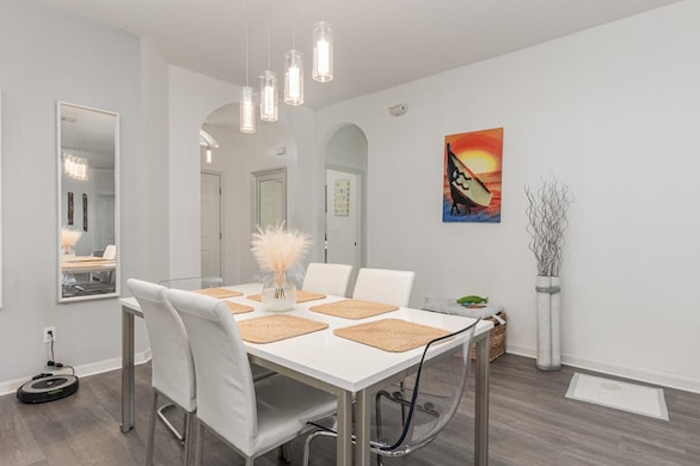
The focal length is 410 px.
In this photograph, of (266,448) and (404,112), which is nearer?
(266,448)

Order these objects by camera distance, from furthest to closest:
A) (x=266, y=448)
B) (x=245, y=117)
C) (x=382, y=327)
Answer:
(x=245, y=117)
(x=382, y=327)
(x=266, y=448)

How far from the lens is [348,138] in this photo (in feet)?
19.4

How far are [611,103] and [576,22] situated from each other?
66 cm

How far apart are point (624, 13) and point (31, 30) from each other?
13.6 feet

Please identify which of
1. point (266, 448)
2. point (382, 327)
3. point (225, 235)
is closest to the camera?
point (266, 448)

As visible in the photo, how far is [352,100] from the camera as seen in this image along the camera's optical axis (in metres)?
4.80

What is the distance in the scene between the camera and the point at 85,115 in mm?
3087

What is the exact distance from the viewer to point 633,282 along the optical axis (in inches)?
116

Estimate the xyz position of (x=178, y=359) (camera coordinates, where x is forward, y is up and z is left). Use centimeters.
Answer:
(172, -52, 71)

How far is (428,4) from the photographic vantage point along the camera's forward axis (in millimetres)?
2760

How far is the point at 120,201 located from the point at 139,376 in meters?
1.35

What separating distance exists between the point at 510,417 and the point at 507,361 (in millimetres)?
1047

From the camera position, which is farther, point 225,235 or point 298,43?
point 225,235

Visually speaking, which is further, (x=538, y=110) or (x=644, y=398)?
(x=538, y=110)

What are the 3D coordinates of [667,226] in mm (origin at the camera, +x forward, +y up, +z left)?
(2789, 46, -2211)

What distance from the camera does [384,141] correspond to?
451 centimetres

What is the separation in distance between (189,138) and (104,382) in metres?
2.25

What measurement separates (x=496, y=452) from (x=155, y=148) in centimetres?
342

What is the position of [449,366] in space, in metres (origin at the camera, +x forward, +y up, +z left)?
(1.41, -0.46, -0.35)

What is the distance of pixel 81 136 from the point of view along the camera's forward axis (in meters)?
3.06

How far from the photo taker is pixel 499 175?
3586 mm

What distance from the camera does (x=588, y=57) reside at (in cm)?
311
